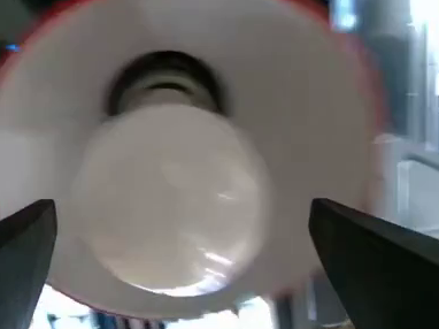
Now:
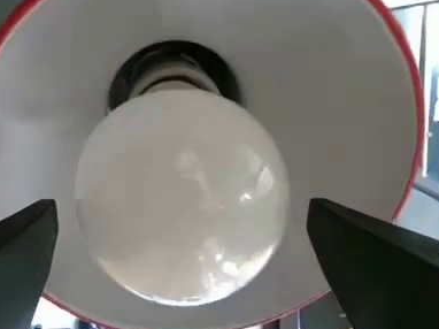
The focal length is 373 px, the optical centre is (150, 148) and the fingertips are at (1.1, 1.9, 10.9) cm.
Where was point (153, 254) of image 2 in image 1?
[144, 246]
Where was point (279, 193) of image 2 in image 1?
[260, 195]
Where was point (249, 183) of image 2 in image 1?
[232, 186]
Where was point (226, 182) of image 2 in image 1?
[210, 185]
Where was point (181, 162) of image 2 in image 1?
[167, 170]
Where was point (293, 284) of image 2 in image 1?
[287, 268]
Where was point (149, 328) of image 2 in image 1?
[152, 314]
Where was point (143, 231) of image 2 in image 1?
[134, 227]
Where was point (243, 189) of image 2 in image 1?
[225, 191]
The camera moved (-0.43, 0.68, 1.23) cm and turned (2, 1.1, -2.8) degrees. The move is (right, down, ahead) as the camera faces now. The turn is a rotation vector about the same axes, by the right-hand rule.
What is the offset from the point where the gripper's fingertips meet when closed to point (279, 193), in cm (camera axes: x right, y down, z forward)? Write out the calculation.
In image 1: (260, 195)
Lens distortion: small
With the camera's turn undone = (260, 195) rotated by (-2, -1.1, 2.8) degrees = (250, 213)
Disparity in x = 250 - 279 = -29 px
Pixels from centre = 250 - 150 = 100 px
Depth = (focal length × move right - pixels from centre × move ahead) / disparity = (373 × (-0.43) - 100 × 1.23) / (-29) = (-160.39 - 123) / (-29) = -283.39 / (-29) = 9.8 cm
Right of the camera = (x - centre x) × depth / focal length = (279 - 150) × 9.8 / 373 = 3.4 cm
Down from the camera = (y - centre y) × depth / focal length = (193 - 148) × 9.8 / 373 = 1.2 cm
Offset = (right, down, depth) - fingertips = (3.4, 1.2, 9.8) - (1.1, 1.9, 10.9) = (2.3, -0.7, -1.1) cm
Between the fingers? maybe
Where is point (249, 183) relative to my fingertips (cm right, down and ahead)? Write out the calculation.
In image 1: (232, 186)
Lens distortion: small
With the camera's turn undone = (232, 186) rotated by (-2, -1.1, 2.8) degrees = (223, 203)
Disparity in x = 223 - 249 = -26 px
Pixels from centre = 223 - 150 = 73 px
Depth = (focal length × move right - pixels from centre × move ahead) / disparity = (373 × (-0.43) - 73 × 1.23) / (-26) = (-160.39 - 89.79) / (-26) = -250.18 / (-26) = 9.6 cm
Right of the camera = (x - centre x) × depth / focal length = (249 - 150) × 9.6 / 373 = 2.5 cm
Down from the camera = (y - centre y) × depth / focal length = (183 - 148) × 9.6 / 373 = 0.9 cm
Offset = (right, down, depth) - fingertips = (2.5, 0.9, 9.6) - (1.1, 1.9, 10.9) = (1.4, -1.0, -1.3) cm
Between the fingers? maybe
